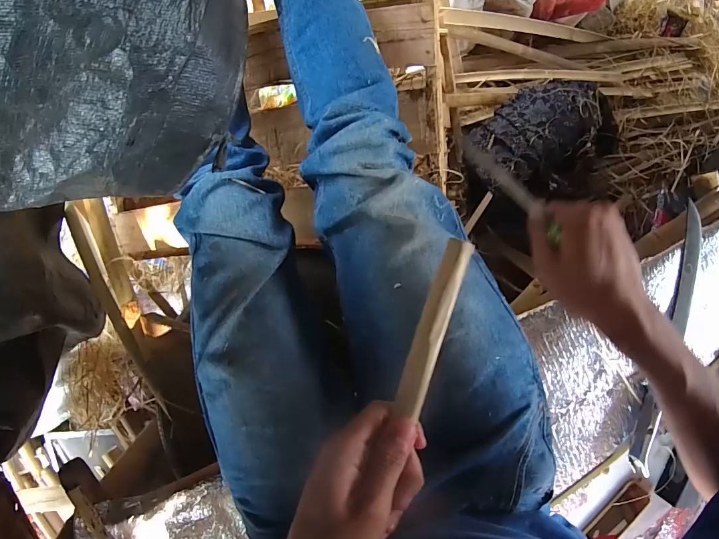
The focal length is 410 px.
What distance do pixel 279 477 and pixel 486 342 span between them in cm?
21.3

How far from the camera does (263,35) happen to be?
0.506 m

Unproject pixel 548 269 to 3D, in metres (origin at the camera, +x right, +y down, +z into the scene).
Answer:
(0.128, -0.002, 0.261)

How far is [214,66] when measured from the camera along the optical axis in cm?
23.9

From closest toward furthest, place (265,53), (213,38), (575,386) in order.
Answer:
(213,38), (575,386), (265,53)

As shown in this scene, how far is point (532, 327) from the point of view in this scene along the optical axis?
44.9cm

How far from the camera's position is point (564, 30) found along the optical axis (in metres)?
0.803

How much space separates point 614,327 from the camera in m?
0.238

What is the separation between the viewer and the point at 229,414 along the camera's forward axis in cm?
33.2

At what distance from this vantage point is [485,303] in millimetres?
357

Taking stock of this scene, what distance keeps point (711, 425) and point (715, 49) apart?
142.3cm

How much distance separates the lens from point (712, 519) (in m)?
0.175

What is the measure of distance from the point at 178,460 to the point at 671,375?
72.5cm

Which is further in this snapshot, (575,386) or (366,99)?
(575,386)

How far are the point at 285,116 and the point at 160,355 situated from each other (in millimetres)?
403

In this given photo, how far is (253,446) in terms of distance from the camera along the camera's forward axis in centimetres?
31.8

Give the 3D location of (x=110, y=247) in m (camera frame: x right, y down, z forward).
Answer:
(-0.408, -0.044, 0.581)

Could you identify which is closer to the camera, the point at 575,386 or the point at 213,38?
the point at 213,38

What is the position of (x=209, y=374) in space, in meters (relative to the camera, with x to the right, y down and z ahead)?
(-0.136, 0.090, 0.343)

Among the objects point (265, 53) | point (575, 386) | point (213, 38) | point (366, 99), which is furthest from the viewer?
point (265, 53)

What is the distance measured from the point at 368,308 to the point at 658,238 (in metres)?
0.424

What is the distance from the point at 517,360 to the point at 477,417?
7.1 centimetres
